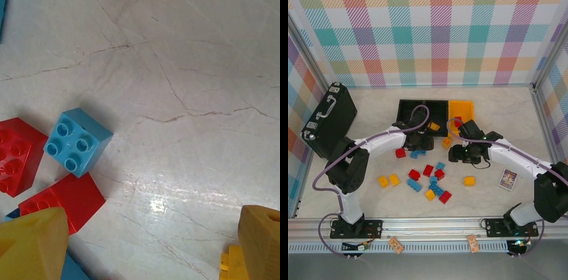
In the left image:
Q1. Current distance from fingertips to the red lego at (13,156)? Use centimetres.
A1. 13.3 cm.

